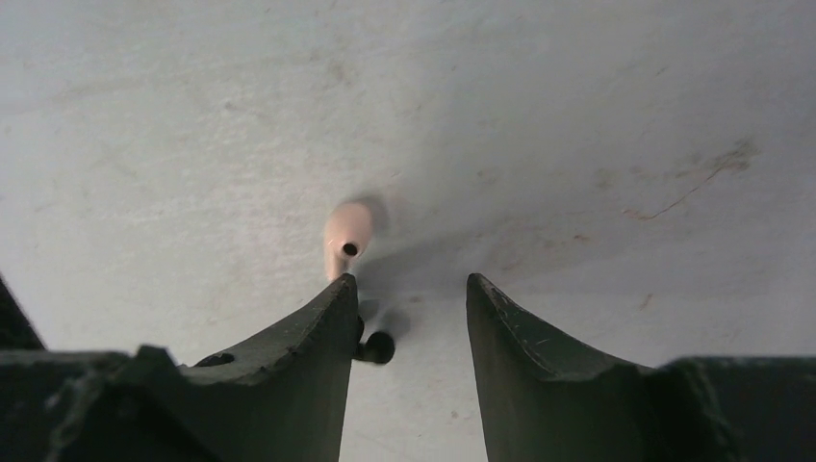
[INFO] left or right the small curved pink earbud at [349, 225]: left
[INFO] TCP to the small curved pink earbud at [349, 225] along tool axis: 0.8 cm
